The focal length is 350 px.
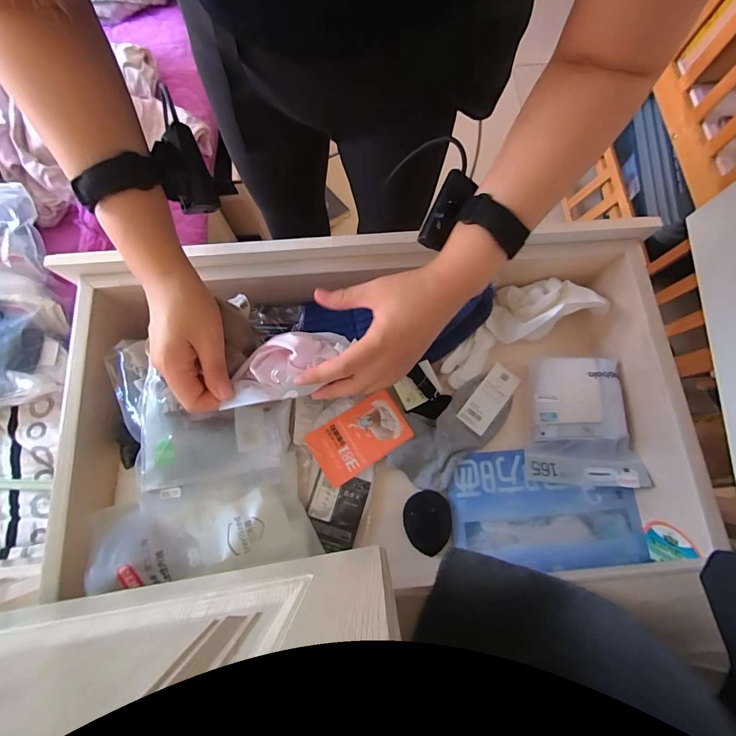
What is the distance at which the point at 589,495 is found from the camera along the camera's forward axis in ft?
1.409

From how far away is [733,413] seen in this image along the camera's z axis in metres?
0.340

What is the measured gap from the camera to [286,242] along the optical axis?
432 millimetres

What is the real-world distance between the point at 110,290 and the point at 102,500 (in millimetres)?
254

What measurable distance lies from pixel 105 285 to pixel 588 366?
24.71 inches

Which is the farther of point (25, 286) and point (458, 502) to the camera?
point (25, 286)

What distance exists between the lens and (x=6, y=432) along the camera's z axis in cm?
64.8

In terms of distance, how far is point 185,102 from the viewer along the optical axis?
0.883 metres

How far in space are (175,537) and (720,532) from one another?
57.1 cm

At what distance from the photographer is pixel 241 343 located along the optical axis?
35.0 centimetres

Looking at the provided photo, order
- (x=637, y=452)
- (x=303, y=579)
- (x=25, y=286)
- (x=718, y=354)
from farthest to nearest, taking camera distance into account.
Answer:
(x=25, y=286) > (x=637, y=452) > (x=718, y=354) > (x=303, y=579)

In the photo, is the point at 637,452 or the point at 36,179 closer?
the point at 637,452

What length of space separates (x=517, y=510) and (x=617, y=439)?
158 millimetres

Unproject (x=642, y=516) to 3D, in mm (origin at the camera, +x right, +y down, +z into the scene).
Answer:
(349, 188, 440)

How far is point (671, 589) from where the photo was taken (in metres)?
0.296

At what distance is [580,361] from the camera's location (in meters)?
0.466

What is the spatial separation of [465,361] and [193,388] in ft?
1.118

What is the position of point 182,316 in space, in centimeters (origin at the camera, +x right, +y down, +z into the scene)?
(-15.3, -4.3, 29.6)

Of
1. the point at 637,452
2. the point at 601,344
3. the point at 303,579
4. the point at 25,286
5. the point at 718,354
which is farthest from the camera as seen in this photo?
the point at 25,286

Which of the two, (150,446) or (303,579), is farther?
(150,446)

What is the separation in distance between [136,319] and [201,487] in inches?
9.46

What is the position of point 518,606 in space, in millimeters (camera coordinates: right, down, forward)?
(129, 205, 300)

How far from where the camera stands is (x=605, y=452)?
447mm
